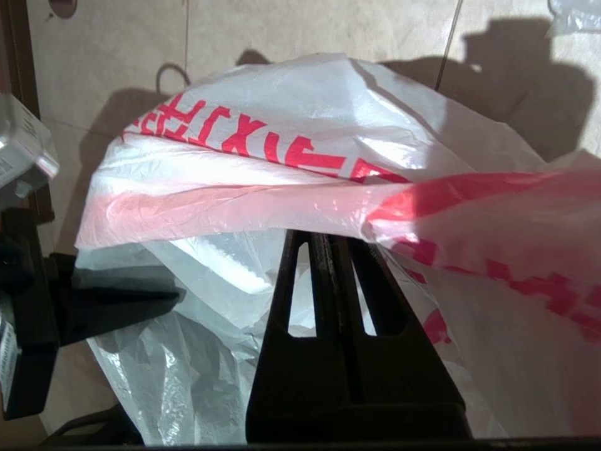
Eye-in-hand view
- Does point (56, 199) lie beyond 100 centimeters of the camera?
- Nope
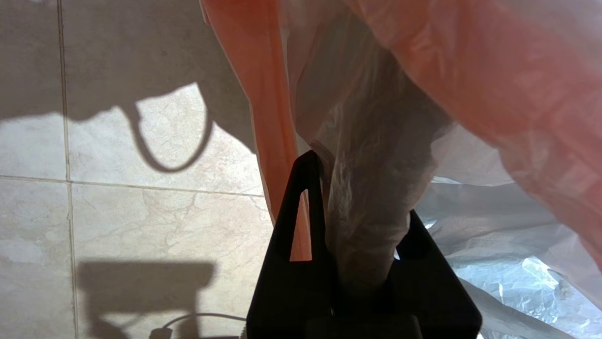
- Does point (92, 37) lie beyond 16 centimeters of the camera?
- Yep
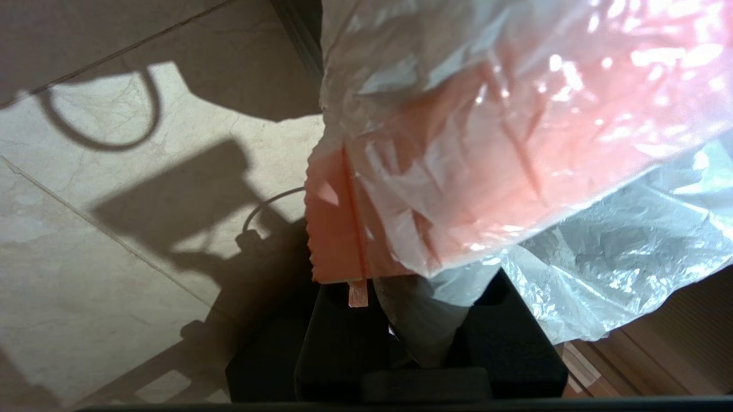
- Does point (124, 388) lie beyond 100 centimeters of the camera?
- Nope
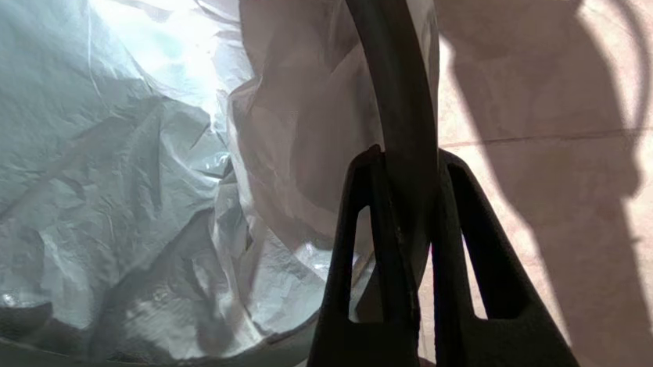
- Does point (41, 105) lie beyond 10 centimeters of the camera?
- Yep
